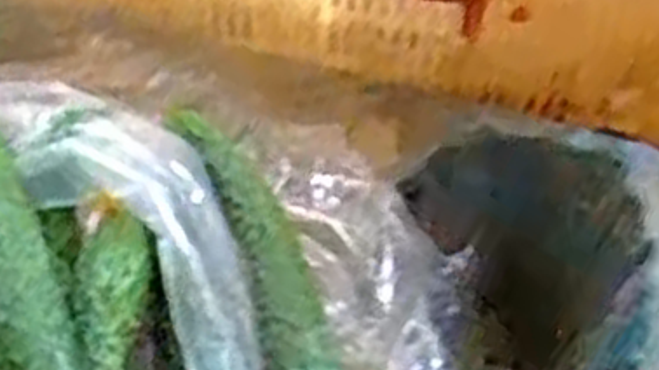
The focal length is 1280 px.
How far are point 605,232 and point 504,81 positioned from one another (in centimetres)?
19.1

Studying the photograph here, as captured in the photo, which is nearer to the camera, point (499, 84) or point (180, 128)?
point (180, 128)

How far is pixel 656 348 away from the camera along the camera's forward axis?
2.181 ft

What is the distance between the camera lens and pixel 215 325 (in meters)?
0.62

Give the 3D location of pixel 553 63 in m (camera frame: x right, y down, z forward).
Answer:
(0.155, -0.084, 0.895)

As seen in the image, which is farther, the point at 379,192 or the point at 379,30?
the point at 379,30

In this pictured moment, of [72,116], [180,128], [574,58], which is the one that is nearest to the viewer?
[72,116]

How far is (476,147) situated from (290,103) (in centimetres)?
11.4

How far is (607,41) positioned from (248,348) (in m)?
0.39

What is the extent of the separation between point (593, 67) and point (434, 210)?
0.619 ft

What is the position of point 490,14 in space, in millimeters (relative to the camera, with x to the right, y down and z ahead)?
(108, -114, 865)

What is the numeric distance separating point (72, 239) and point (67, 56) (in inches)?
6.78

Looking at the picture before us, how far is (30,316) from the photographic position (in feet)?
1.88

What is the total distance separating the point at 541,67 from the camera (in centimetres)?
89.9

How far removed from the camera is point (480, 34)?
877mm

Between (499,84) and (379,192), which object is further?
(499,84)

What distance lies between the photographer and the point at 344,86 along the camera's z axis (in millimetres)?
765

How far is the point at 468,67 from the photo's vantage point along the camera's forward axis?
35.57 inches

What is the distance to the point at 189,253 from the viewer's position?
62.7 centimetres

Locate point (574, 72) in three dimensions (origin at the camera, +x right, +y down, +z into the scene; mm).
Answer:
(170, -78, 900)

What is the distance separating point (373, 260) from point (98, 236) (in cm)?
15.3

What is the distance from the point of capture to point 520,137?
0.76 m

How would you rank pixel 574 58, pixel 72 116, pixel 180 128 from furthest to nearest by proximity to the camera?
1. pixel 574 58
2. pixel 180 128
3. pixel 72 116
